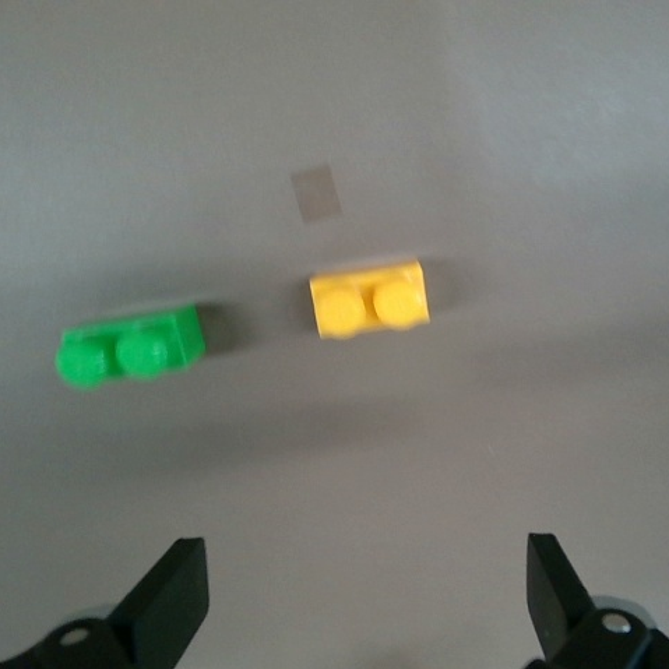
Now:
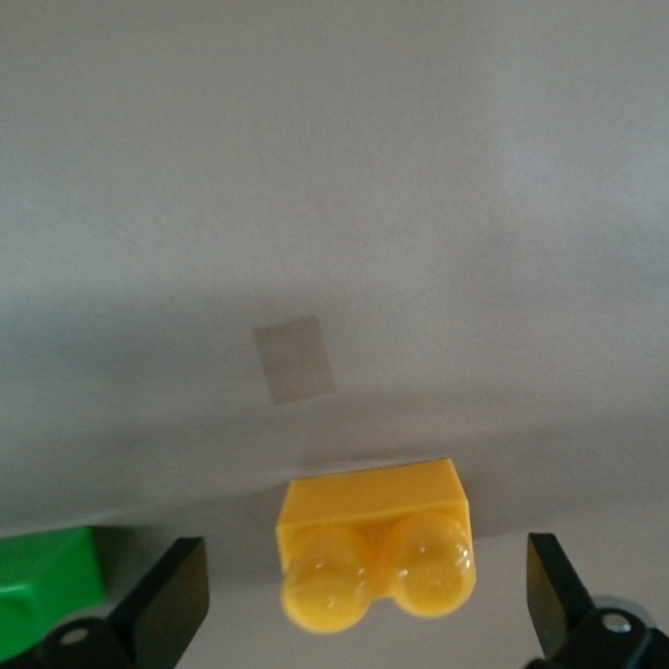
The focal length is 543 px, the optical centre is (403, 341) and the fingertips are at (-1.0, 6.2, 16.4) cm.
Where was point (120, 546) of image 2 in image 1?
[213, 318]
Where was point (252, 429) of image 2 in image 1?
[291, 239]
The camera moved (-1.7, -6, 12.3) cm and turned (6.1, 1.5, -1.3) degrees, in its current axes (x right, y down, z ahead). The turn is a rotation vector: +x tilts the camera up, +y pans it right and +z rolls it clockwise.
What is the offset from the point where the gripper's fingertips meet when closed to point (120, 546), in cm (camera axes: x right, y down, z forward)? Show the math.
In image 1: (213, 318)
Lens distortion: small
With the camera's turn undone = (213, 318) rotated by (-6.1, -1.5, 1.3) degrees = (197, 371)
Parallax in y = 371 − 546 = -175 px
Pixels from centre = 371 − 341 = 30 px
Depth = (focal length × move down − pixels from centre × move ahead) ÷ parallax = (543 × (-6) − 30 × 12.3) ÷ (-175) = (-3258 − 369) ÷ (-175) = -3627 ÷ (-175) = 20.7 cm
Right of the camera = (x − centre x) × depth ÷ focal length = (120 − 403) × 20.7 ÷ 543 = -10.8 cm
Down from the camera = (y − centre y) × depth ÷ focal length = (546 − 341) × 20.7 ÷ 543 = 7.8 cm
Offset = (right, down, depth) − fingertips = (-10.8, 7.8, 20.7) − (-1.0, 6.2, 16.4) = (-9.8, 1.6, 4.3) cm
Between the fingers? no
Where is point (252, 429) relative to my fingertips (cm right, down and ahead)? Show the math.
In image 1: (291, 239)
Lens distortion: small
With the camera's turn undone = (291, 239) rotated by (-6.1, -1.5, 1.3) degrees = (279, 295)
Parallax in y = 295 − 429 = -134 px
Pixels from centre = 295 − 341 = -46 px
Depth = (focal length × move down − pixels from centre × move ahead) ÷ parallax = (543 × (-6) − (-46) × 12.3) ÷ (-134) = (-3258 − (-565.8)) ÷ (-134) = -2692.2 ÷ (-134) = 20.1 cm
Right of the camera = (x − centre x) × depth ÷ focal length = (252 − 403) × 20.1 ÷ 543 = -5.6 cm
Down from the camera = (y − centre y) × depth ÷ focal length = (429 − 341) × 20.1 ÷ 543 = 3.3 cm
Offset = (right, down, depth) − fingertips = (-5.6, 3.3, 20.1) − (-1.0, 6.2, 16.4) = (-4.6, -2.9, 3.7) cm
Between the fingers? no
